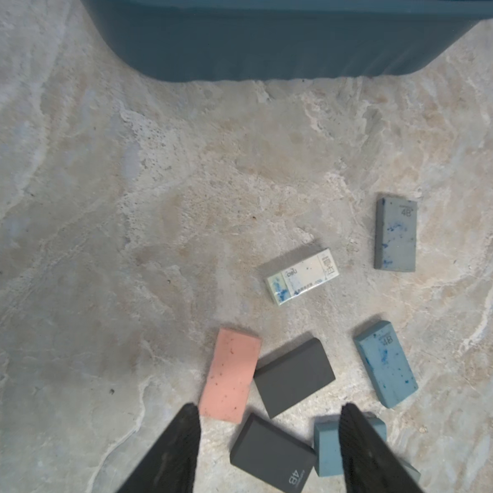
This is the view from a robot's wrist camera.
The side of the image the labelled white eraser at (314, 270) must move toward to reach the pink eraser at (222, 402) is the left.
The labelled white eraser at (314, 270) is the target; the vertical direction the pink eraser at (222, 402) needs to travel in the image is up.
